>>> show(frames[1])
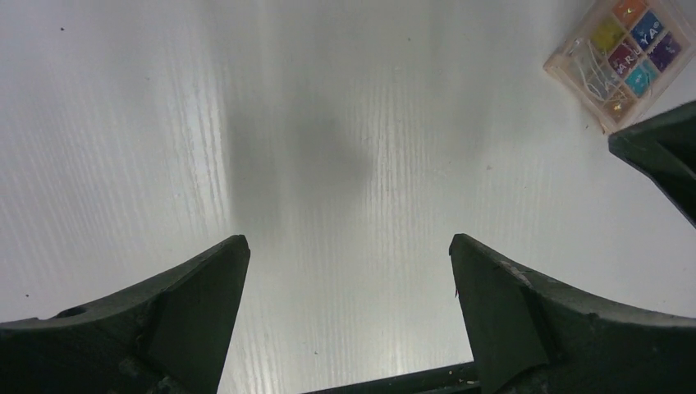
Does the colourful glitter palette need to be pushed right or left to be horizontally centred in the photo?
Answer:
Left.
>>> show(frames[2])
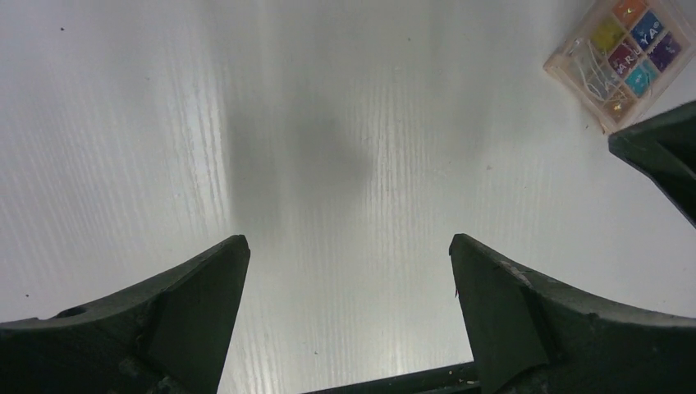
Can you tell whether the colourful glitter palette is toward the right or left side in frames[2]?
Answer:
Right.
